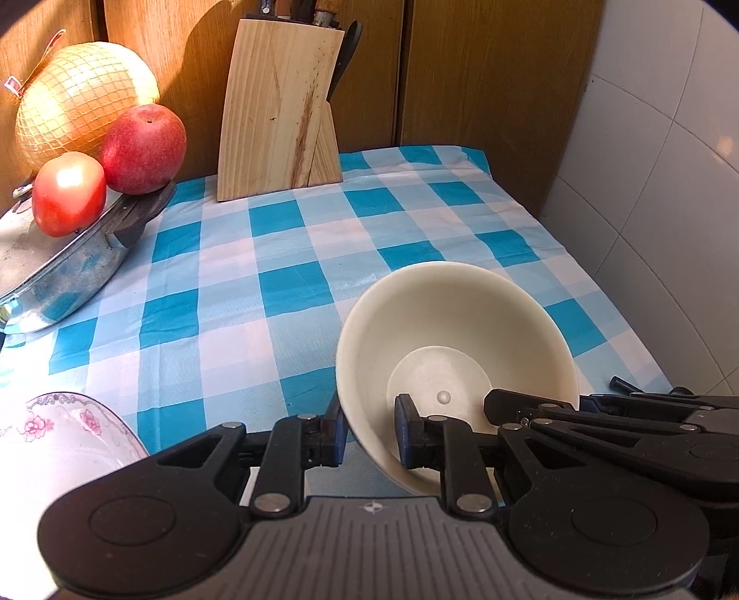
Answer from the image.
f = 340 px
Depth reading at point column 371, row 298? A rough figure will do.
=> about 0.16 m
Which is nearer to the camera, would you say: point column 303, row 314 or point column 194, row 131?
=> point column 303, row 314
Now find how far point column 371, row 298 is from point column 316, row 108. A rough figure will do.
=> about 0.28 m
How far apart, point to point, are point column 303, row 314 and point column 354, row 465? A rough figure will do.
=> about 0.12 m
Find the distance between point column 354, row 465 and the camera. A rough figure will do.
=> about 0.19 m
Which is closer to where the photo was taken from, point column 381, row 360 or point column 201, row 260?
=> point column 381, row 360
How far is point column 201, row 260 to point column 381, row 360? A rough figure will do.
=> about 0.23 m
